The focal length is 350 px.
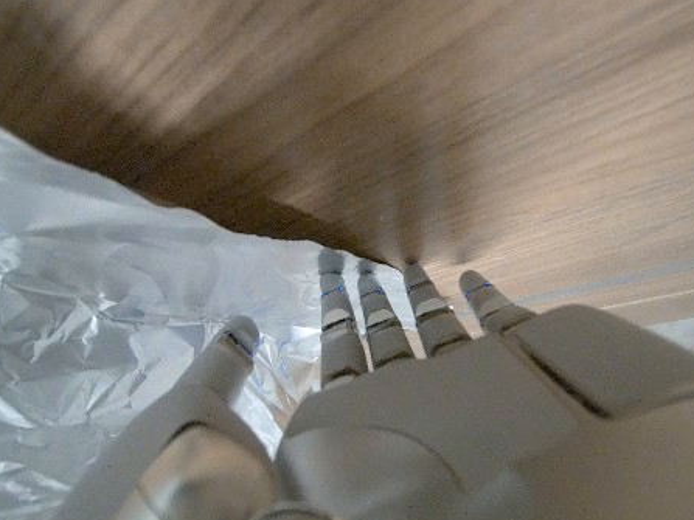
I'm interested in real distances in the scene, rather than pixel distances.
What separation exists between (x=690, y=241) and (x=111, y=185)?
0.270 metres

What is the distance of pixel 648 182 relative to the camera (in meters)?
0.139

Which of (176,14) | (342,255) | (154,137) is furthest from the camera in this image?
(342,255)

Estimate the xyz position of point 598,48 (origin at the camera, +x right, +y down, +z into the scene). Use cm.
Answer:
(6.1, -4.7, 8.8)

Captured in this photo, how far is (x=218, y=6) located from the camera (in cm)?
7.1

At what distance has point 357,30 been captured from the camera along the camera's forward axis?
7.8cm

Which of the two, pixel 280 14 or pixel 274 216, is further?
pixel 274 216

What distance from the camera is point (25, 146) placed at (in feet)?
0.295

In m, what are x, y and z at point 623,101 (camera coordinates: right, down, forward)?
(0.079, -0.041, 0.103)

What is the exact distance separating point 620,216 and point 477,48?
0.122 metres

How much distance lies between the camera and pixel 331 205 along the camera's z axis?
13.2 centimetres

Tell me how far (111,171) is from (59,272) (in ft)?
0.214

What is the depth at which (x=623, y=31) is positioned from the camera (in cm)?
8.5

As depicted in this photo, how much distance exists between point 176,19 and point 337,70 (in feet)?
0.118

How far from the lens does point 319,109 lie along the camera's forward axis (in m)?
0.094

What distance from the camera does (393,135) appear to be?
0.105m

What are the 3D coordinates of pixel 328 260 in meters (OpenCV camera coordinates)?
(-0.009, 0.000, 0.156)

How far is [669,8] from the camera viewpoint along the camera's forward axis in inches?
3.20

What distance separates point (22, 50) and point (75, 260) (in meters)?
0.083

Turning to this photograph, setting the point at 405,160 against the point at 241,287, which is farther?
the point at 241,287

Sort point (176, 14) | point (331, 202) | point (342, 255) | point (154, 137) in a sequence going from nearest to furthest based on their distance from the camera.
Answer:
point (176, 14), point (154, 137), point (331, 202), point (342, 255)

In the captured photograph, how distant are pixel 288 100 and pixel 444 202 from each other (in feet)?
0.240

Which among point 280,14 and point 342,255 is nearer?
point 280,14
